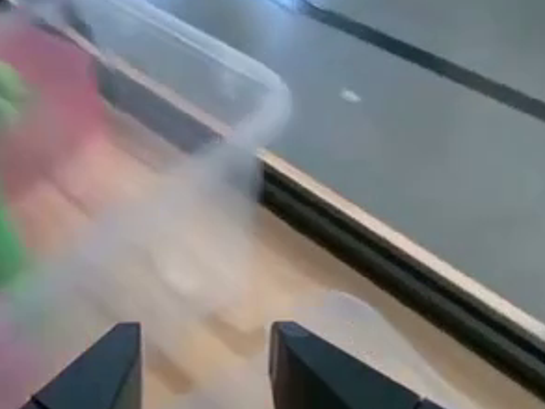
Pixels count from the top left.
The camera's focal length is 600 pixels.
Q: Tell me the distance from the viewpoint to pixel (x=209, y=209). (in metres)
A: 0.273 metres
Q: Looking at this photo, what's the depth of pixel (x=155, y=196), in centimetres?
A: 24.0 centimetres
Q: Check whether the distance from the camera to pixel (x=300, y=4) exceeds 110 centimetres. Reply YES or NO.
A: YES
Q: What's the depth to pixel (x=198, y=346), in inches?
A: 14.1 inches
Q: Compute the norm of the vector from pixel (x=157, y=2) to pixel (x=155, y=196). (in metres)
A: 2.192 metres
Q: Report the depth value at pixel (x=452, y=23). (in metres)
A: 2.109 metres
